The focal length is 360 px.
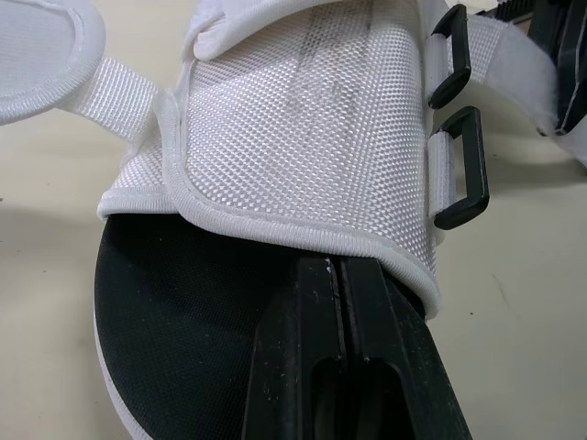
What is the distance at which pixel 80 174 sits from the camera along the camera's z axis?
147 mm

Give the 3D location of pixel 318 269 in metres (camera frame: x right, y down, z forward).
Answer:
(0.005, 0.010, 0.073)

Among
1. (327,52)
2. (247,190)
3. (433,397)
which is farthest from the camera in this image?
(327,52)

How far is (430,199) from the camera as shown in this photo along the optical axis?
9.8 centimetres

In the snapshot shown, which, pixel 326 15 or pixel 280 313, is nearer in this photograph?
pixel 280 313

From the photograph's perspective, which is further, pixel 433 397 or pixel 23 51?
pixel 23 51

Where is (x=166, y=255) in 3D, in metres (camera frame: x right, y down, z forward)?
(-0.038, 0.010, 0.105)

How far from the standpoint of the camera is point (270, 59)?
10.7cm

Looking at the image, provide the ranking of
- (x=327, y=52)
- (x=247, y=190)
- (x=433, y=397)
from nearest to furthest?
(x=433, y=397) → (x=247, y=190) → (x=327, y=52)

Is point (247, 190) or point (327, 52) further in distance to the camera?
point (327, 52)

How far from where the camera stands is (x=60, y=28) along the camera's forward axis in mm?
97

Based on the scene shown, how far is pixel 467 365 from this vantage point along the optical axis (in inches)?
4.27

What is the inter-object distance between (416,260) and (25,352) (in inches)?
4.32

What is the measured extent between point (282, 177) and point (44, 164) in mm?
121

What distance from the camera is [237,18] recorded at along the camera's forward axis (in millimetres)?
107

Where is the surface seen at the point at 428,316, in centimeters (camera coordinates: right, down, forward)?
(3.5, 2.5, 9.3)

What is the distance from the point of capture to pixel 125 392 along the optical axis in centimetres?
8.4

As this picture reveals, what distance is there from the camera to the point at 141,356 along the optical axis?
0.089 m

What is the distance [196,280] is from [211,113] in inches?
1.89

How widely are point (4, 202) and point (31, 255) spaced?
3.2 cm

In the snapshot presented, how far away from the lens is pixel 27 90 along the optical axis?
0.296 feet

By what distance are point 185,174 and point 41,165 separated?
9.7cm

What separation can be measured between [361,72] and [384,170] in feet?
0.106
